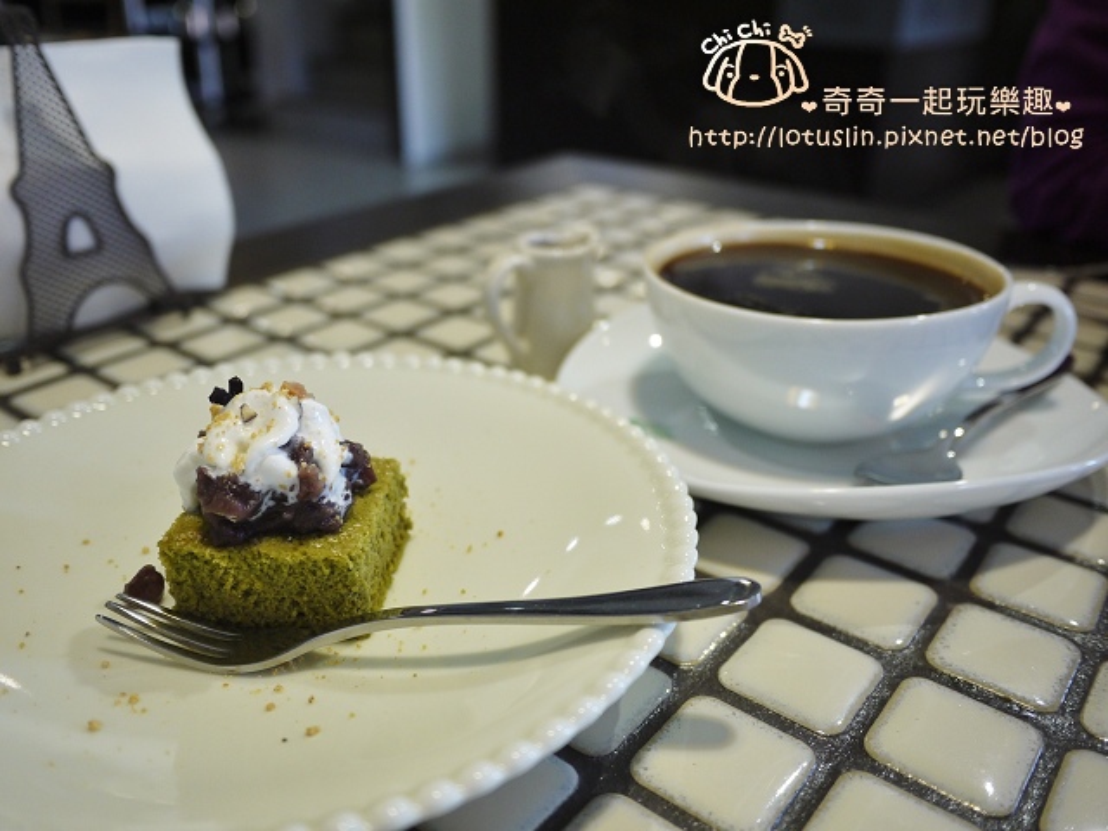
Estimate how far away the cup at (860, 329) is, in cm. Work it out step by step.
Endpoints: (658, 329), (1076, 329)
Physical size ≈ 12.4 cm
Size in pixels = 1076 − 658 = 418 px
Focal length ≈ 900 px
Depth = focal length × physical size / size in pixels = 900 × 12.4 / 418 = 26.7 cm
